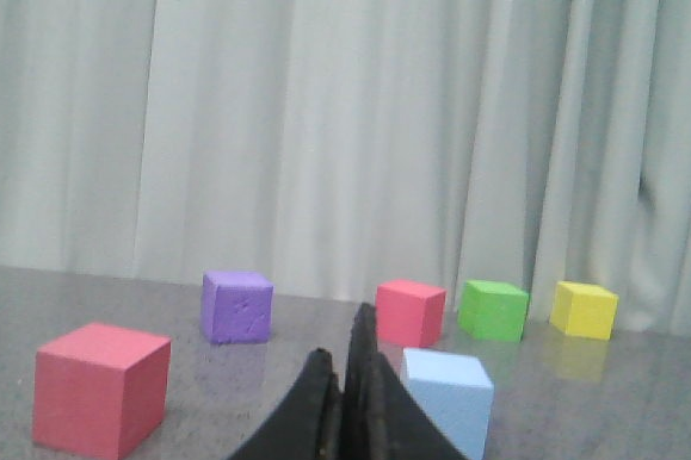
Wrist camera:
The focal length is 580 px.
[request] How wide do my fingers need to spread to hold the red cube near 102,374? I need it in mm. Leave out the unit.
[reply] 81
[request] Camera distance of the red cube near 102,374? I need it in mm. Leave out the unit.
[reply] 353
